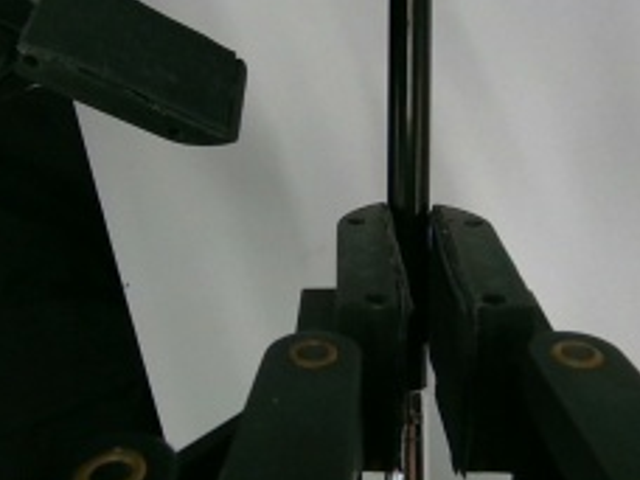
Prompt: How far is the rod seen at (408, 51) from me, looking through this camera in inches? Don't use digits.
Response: three inches

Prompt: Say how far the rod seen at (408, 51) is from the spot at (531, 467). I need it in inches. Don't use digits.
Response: two inches

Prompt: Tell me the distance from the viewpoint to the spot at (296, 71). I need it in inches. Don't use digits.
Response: eight inches

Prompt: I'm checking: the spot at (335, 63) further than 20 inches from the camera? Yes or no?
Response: no

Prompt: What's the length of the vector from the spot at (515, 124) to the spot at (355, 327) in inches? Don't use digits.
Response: five inches

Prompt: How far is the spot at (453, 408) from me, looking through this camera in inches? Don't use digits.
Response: three inches

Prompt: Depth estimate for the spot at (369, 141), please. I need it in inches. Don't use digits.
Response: eight inches

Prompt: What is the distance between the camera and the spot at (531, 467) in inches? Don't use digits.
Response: three inches

